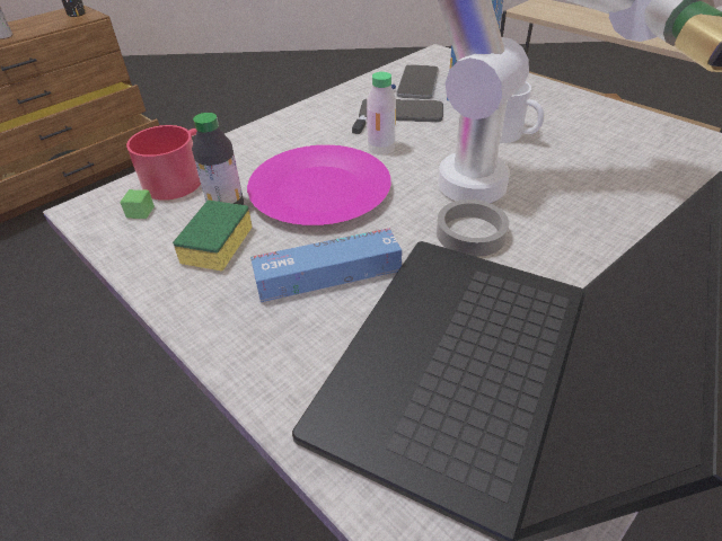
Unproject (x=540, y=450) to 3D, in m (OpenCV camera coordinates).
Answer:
(0.161, 0.161, 0.470)

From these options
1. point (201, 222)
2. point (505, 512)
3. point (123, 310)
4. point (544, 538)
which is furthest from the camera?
point (123, 310)

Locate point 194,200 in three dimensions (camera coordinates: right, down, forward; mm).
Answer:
(-251, -106, 795)

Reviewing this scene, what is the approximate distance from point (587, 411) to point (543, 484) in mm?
69

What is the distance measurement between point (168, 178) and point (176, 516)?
95.2 cm

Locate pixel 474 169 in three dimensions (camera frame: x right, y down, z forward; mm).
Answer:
(162, -144, 751)

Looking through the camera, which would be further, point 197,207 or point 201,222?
point 197,207

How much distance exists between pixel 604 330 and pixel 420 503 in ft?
0.767

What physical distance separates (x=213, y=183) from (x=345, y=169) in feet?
0.704

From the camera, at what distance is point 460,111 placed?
2.271ft

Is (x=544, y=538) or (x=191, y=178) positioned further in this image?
(x=191, y=178)

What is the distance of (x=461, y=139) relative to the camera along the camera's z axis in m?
0.736

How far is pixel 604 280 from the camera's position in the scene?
57.8 cm

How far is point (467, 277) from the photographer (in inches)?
25.25

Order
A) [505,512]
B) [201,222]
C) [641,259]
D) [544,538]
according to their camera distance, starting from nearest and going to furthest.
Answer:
[544,538], [505,512], [641,259], [201,222]

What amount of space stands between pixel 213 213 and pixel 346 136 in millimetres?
322

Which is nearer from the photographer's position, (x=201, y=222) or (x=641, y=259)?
(x=641, y=259)

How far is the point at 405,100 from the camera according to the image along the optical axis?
3.307 ft

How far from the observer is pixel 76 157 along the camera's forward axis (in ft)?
7.112

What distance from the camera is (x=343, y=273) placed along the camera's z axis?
0.642 m

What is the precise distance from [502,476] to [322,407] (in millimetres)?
176

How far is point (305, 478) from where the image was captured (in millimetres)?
473

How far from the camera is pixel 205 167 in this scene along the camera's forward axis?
0.714 meters
